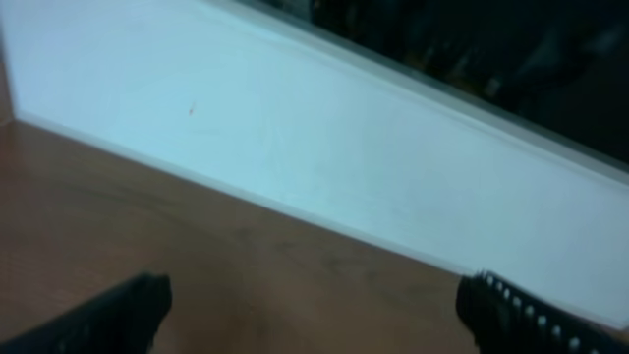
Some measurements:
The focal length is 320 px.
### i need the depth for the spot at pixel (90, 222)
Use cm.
54.5

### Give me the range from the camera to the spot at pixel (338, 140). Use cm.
62.9

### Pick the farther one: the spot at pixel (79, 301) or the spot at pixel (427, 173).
spot at pixel (427, 173)

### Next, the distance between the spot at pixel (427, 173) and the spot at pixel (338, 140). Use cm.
19.7

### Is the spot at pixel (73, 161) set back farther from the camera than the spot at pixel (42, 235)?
Yes.

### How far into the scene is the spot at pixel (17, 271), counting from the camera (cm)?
44.7

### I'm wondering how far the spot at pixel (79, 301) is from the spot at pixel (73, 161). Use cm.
31.4

